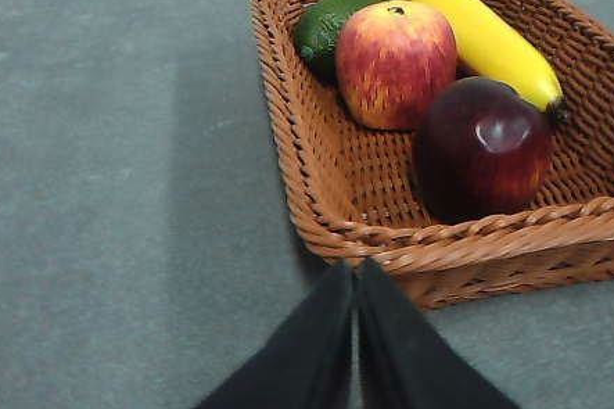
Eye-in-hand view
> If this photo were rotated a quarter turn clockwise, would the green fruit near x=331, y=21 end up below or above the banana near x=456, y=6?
Above.
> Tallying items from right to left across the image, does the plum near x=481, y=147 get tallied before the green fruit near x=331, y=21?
Yes.
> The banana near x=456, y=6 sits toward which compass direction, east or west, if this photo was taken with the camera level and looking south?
West.
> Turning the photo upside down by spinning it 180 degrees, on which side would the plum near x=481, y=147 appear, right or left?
Left.
